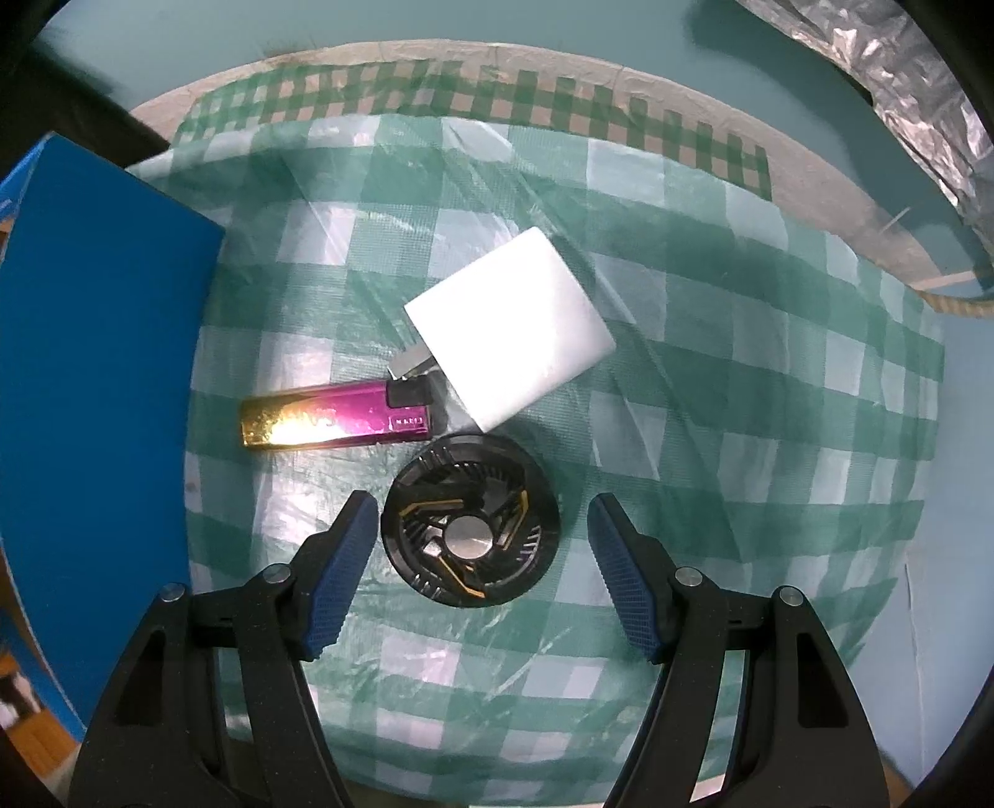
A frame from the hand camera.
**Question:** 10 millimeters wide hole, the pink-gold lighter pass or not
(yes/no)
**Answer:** No.

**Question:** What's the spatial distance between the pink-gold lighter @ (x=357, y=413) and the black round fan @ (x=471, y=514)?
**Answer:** 53 millimeters.

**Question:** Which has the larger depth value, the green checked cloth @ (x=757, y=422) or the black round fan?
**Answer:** The green checked cloth.

